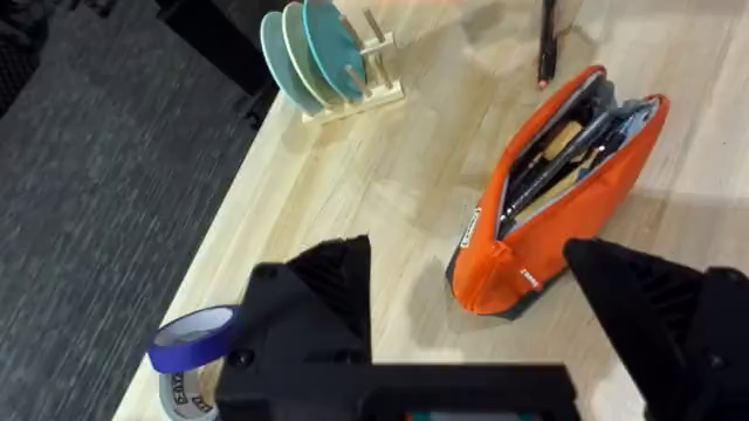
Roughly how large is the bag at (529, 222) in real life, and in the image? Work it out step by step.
Real size: about 22.3 cm
Opposite edges: (469, 309), (614, 102)
Size in the image = sqrt((614 - 469)^2 + (309 - 102)^2) = 253 px
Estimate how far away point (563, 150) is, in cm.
37.7
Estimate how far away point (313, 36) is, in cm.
41.3
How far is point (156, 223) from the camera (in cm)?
176.5
